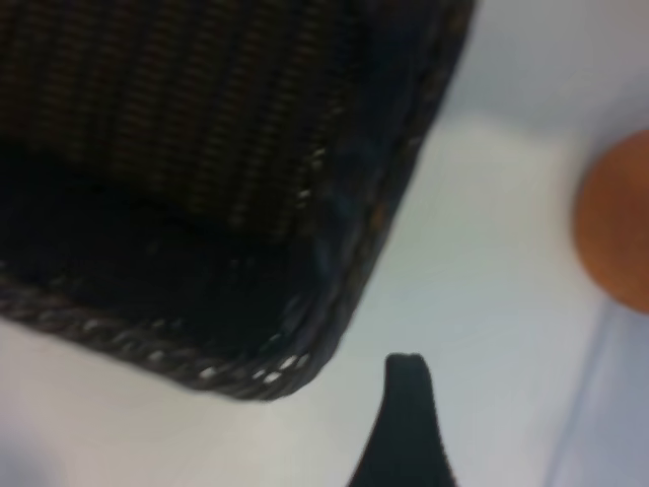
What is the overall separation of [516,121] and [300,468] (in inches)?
8.56

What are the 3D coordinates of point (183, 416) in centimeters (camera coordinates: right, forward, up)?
(-8.1, 29.2, -10.3)

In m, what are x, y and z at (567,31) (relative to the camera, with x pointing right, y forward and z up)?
(0.120, 0.264, 0.101)

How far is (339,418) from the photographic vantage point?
0.286 metres

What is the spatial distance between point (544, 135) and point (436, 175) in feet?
0.185

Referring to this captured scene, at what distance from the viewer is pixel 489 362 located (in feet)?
0.924

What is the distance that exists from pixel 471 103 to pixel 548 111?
38 millimetres

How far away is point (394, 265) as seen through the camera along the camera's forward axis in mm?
281

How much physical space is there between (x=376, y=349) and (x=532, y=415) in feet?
0.292

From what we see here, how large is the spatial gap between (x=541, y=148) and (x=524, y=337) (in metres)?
0.099

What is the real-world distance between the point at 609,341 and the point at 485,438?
0.272ft

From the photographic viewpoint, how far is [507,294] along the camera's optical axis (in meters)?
0.279

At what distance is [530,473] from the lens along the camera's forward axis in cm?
27.8

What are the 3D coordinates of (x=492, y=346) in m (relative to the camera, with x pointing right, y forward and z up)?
(0.088, 0.281, -0.061)

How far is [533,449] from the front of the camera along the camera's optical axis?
0.278m

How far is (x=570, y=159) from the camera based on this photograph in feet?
0.876

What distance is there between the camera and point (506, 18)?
0.265m

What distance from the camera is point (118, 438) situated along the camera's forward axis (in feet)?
0.963
